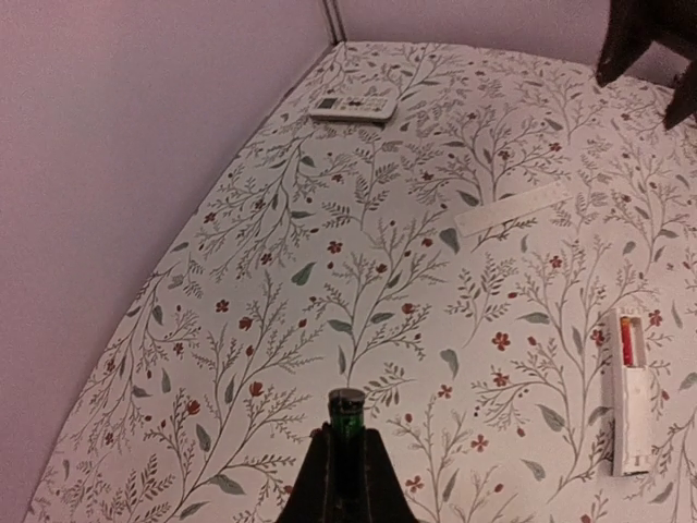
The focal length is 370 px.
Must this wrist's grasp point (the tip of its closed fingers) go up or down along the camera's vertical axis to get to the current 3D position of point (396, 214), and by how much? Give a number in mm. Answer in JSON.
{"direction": "up", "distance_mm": 99}

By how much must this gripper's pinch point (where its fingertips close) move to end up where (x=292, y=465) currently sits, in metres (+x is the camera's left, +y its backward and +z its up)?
(0.046, -0.194, -0.131)

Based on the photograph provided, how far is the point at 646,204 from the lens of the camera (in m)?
0.341

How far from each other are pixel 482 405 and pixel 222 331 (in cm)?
27.0

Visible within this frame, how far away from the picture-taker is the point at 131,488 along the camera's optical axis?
295 mm

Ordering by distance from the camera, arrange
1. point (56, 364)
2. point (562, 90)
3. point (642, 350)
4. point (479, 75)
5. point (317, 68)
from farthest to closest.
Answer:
point (317, 68)
point (479, 75)
point (562, 90)
point (56, 364)
point (642, 350)

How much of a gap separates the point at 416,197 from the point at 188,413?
343mm

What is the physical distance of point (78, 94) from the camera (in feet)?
1.026

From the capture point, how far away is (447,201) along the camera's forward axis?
40.8 centimetres

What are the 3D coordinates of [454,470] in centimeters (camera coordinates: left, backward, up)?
(-8.8, -25.8, -17.3)

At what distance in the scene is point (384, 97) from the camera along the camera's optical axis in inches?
21.59

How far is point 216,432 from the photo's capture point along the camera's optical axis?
31.8cm

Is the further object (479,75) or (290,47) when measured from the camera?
(290,47)

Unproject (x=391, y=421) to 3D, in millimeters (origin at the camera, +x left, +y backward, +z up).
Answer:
(-39, -294, -140)

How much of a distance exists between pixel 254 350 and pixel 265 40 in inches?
20.03

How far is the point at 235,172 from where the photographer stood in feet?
1.723

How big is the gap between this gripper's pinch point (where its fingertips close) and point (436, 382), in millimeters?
231

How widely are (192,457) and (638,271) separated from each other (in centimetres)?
48.9

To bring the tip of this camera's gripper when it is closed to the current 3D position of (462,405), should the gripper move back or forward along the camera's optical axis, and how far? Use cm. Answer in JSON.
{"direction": "forward", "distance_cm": 19.3}

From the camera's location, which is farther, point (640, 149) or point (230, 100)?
point (230, 100)

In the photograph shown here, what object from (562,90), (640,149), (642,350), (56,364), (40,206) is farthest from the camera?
(562,90)

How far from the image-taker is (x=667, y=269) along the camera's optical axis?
294 mm

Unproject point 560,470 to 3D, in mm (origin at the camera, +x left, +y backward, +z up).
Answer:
(-175, -234, -174)

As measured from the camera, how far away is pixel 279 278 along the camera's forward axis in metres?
0.401

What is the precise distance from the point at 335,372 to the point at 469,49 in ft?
1.986

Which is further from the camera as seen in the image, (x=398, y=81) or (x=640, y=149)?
(x=398, y=81)

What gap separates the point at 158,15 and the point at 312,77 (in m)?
0.324
